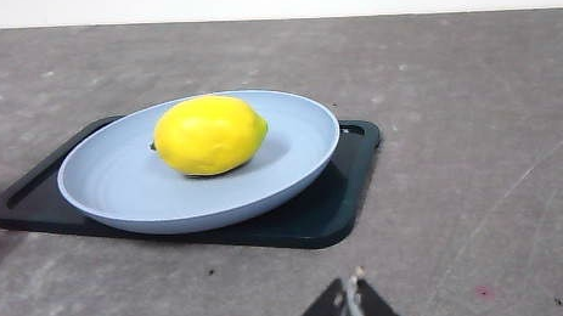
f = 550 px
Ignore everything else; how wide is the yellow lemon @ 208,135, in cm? roughly 7.9 cm
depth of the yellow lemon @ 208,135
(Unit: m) Around 0.385 m.
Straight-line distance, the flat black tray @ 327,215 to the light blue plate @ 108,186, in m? It comes to 0.171 m.
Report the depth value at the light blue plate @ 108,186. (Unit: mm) Its depth is about 409 mm.
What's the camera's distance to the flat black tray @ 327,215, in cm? 36.6 cm.
